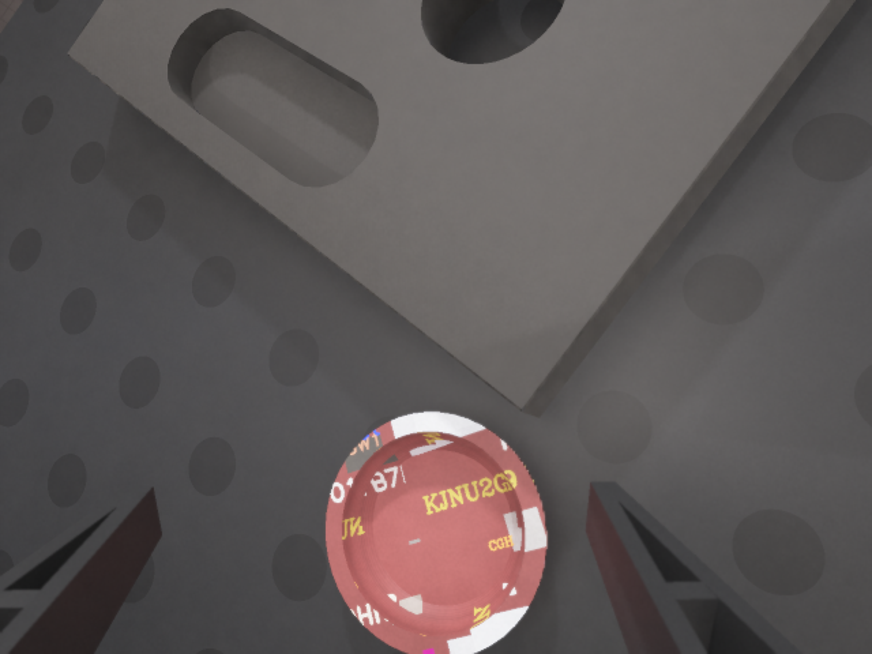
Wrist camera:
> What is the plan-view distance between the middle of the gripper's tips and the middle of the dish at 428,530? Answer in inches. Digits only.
0.3
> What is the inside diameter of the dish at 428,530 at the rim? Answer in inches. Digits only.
1.9
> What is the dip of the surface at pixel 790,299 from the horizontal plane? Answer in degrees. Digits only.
0
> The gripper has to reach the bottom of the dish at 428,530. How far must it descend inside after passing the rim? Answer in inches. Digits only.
0.3
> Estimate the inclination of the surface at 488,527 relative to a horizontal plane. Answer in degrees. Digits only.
0
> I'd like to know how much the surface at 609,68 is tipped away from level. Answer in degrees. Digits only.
0
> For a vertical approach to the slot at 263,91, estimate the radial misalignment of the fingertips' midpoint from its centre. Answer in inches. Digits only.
4.9
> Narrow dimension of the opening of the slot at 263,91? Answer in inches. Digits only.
1.3
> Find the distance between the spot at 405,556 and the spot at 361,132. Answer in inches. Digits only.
4.7
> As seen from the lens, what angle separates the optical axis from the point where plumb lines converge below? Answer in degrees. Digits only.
23
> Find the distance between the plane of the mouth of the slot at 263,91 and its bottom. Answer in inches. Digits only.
0.4
